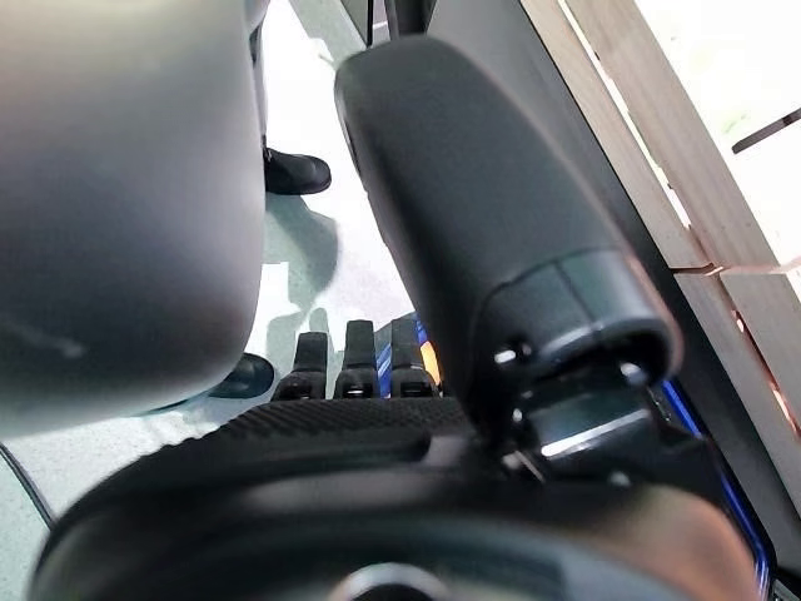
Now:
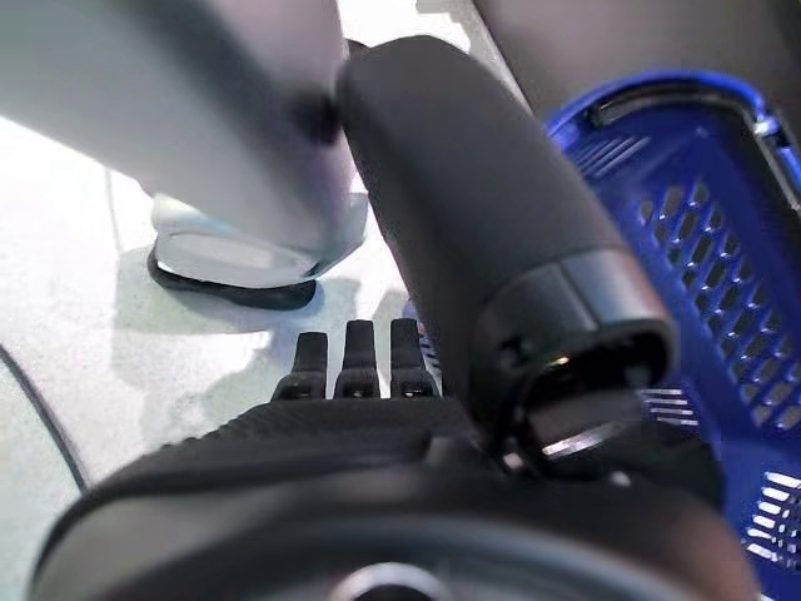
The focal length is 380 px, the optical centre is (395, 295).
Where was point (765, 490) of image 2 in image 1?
hidden
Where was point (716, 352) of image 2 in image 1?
hidden
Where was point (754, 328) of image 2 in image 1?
hidden
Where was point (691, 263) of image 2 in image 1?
hidden
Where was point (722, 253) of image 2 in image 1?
hidden
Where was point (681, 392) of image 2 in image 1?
hidden
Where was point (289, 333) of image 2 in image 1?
hidden
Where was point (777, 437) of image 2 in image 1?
hidden
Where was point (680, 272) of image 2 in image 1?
hidden
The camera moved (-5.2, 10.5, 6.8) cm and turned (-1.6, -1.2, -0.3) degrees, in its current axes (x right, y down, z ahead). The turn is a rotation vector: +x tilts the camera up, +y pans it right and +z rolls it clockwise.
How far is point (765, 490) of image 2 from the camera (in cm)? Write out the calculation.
In image 1: hidden, so can't triangulate
Depth ≈ 34.4 cm
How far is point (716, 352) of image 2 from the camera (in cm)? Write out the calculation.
In image 1: hidden, so can't triangulate
Depth ≈ 34.7 cm
